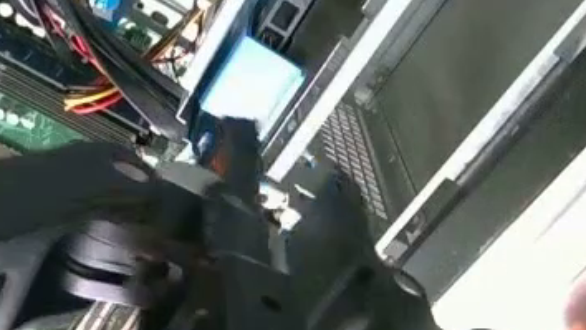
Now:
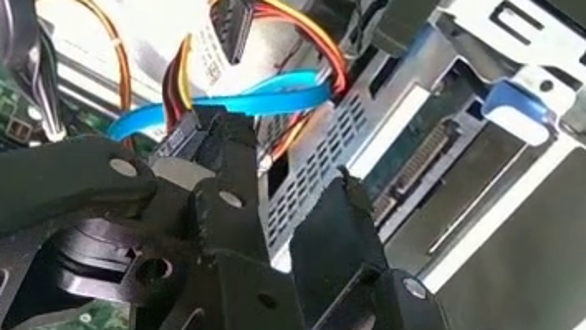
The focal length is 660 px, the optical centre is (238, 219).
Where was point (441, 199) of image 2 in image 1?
out of view
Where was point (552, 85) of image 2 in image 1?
out of view
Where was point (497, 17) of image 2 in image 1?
out of view
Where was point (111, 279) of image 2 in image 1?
on the gripper
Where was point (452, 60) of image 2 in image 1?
out of view
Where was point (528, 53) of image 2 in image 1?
out of view
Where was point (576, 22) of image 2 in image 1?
out of view
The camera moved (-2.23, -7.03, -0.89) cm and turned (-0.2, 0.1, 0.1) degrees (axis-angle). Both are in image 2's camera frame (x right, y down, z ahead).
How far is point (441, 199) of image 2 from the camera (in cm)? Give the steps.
In image 1: out of view, so can't triangulate
Depth: about 18.6 cm
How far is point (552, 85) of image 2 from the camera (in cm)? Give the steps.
In image 1: out of view, so can't triangulate
Depth: about 16.1 cm
